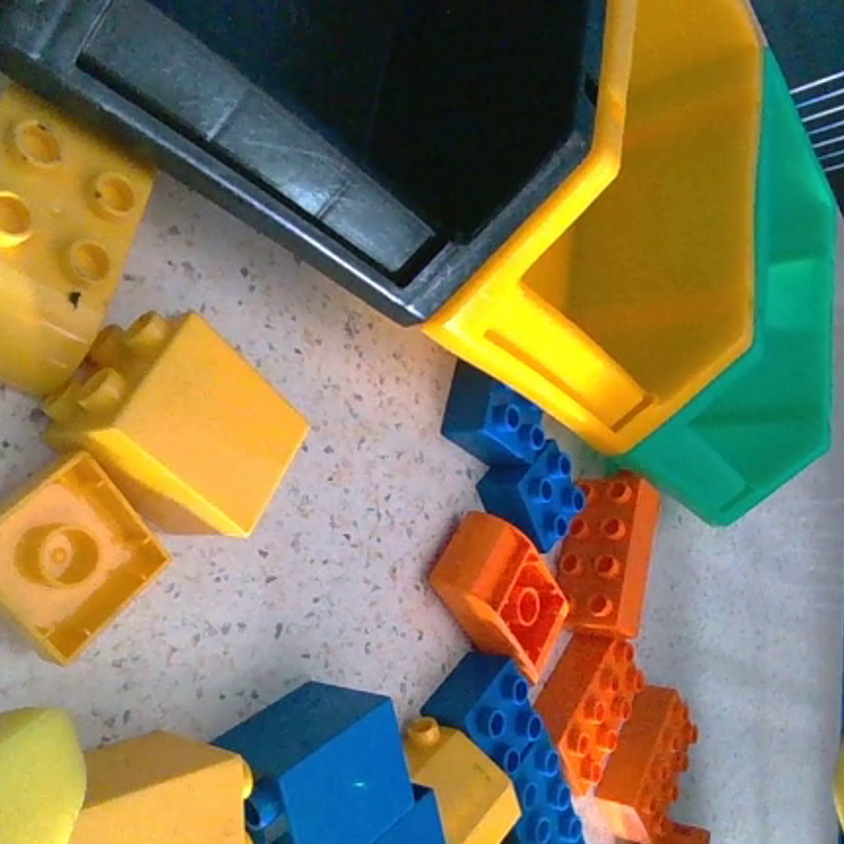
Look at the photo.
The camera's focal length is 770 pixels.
If this photo were flipped top-to-bottom, on which side would the yellow plastic bin at 613,305 appear, left or right?
Right
Sliding the camera sideways to get the yellow plastic bin at 613,305 out of the shot quickest, which way should it move, left or right?
Left
Coming at the yellow lego at 6,285 from the side opposite the blue studded plastic brick at 491,421: is that the right or left in the camera image?
Left
If you flipped this picture across its horizontal axis, on which side of the blue studded plastic brick at 491,421 would the yellow lego at 6,285 be: left or right?
Left
